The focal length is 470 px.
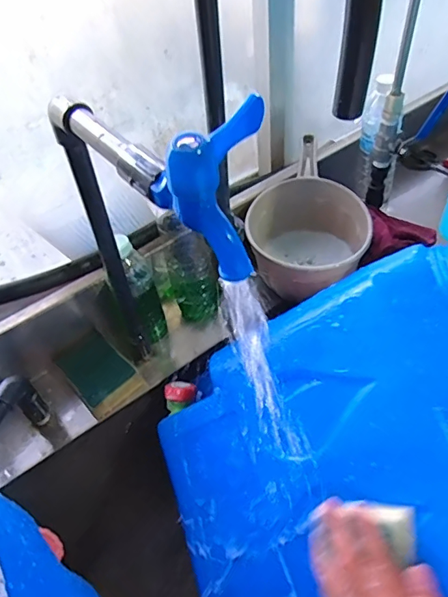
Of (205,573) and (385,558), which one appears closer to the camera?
(385,558)

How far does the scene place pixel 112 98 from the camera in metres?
0.636

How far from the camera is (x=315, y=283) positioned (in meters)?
0.625

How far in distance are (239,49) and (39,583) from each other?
710 millimetres

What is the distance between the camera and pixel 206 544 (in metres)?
0.502

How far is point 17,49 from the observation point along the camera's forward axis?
54.6 centimetres

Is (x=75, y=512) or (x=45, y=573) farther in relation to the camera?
(x=75, y=512)

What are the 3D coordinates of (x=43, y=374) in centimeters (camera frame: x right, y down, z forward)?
(-24.1, 10.2, 63.4)

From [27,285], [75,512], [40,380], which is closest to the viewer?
[27,285]

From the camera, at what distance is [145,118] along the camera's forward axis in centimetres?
67.9

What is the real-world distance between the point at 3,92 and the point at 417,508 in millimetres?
612

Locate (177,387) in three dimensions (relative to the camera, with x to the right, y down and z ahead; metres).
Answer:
(-0.058, 0.110, 0.589)

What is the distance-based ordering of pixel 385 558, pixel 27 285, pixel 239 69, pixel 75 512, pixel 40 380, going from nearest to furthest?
1. pixel 385 558
2. pixel 27 285
3. pixel 40 380
4. pixel 239 69
5. pixel 75 512

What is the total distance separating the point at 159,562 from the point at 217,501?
64.1 cm

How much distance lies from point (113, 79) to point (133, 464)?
81.6 cm

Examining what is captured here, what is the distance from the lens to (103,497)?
1.028 m

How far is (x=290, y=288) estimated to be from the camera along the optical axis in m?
0.654

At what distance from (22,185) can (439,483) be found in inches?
22.94

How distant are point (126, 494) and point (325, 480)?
75.4 cm

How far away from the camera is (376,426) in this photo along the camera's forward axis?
404mm

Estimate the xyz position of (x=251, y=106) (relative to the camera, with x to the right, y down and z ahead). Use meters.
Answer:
(0.015, -0.108, 0.267)

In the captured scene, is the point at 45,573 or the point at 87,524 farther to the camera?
the point at 87,524

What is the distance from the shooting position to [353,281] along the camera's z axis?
0.451m
